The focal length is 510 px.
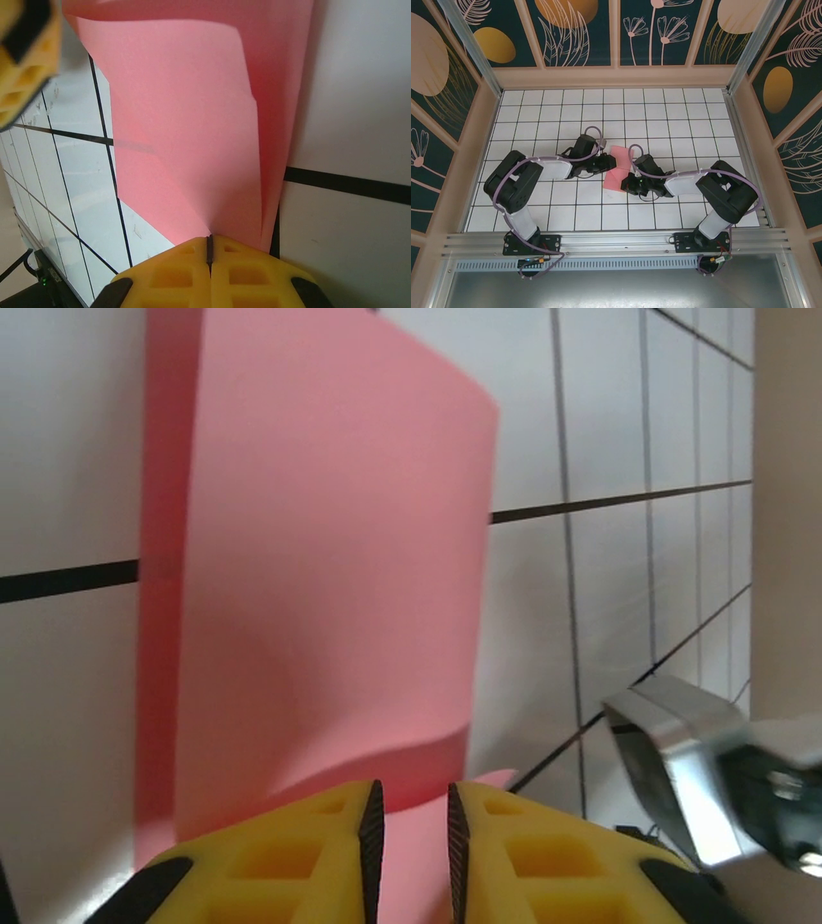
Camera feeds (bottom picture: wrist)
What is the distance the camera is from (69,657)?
3.31 inches

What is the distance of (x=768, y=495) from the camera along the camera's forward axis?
0.523 meters

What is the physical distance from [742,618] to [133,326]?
53.7 cm

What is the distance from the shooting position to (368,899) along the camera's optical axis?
7.4cm

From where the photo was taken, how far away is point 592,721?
23.8 cm

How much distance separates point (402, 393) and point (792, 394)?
544 mm

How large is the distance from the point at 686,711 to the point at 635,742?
0.019 meters

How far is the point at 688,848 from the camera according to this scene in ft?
0.440

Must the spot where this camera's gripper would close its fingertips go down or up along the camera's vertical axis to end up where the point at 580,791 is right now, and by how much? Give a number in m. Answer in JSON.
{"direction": "down", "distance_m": 0.045}

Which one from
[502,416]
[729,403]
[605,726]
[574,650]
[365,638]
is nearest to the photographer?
[365,638]

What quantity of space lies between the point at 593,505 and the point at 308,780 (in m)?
0.177

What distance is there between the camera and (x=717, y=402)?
380 millimetres

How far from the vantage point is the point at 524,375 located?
0.182 metres

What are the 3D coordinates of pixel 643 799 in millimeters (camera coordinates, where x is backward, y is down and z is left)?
(-161, 57, -75)

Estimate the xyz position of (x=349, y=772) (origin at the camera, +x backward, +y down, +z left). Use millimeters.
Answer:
(-130, 40, 15)

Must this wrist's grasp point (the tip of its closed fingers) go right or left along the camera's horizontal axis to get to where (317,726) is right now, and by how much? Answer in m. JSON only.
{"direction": "left", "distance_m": 0.023}

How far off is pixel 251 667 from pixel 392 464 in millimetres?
66

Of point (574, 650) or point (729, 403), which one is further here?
point (729, 403)

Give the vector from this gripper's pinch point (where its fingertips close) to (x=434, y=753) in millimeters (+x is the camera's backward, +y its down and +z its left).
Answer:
(-61, 7, -7)

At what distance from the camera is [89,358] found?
0.276 ft

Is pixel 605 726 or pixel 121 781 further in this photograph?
pixel 605 726

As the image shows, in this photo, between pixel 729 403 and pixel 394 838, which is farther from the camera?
pixel 729 403

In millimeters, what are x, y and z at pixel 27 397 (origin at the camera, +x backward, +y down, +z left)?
(-78, -35, 60)

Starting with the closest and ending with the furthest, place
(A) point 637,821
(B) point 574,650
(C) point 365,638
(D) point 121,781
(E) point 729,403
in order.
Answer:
(D) point 121,781
(C) point 365,638
(B) point 574,650
(A) point 637,821
(E) point 729,403

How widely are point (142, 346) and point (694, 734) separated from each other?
0.145 meters

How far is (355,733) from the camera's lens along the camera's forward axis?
0.131 m

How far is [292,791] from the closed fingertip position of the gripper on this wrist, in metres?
0.038
